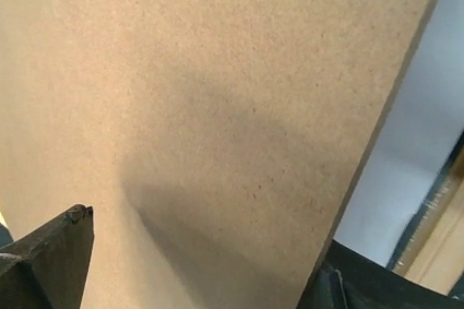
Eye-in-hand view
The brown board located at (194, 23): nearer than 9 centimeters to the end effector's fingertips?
yes

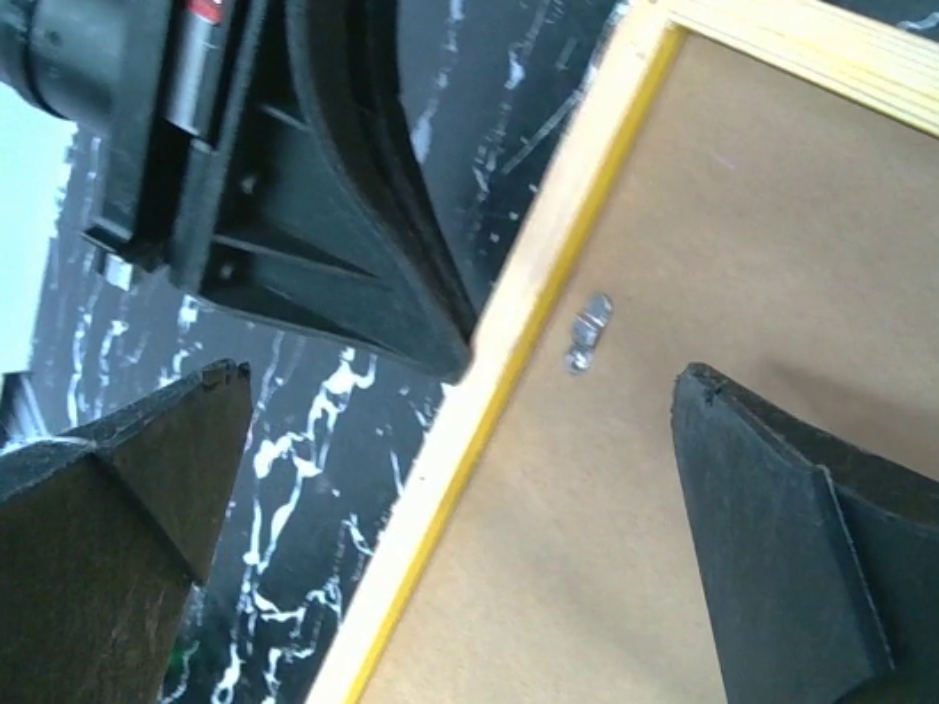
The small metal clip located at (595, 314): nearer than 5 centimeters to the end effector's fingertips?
no

